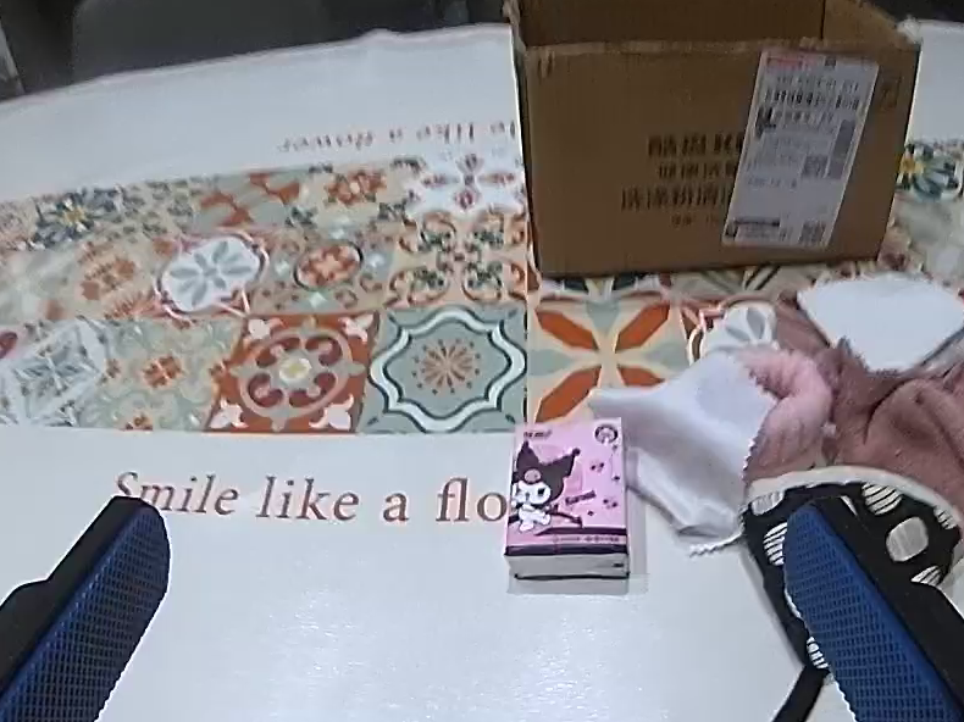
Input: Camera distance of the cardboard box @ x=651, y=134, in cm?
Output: around 39.6 cm
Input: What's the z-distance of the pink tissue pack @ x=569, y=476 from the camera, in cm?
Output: around 32.3 cm
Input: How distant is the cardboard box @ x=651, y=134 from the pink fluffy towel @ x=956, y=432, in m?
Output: around 0.222 m
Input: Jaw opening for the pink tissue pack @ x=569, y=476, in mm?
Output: around 50 mm
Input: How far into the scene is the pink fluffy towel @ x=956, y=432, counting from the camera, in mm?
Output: around 286 mm
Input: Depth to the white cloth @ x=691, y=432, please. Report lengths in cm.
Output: around 31.3 cm
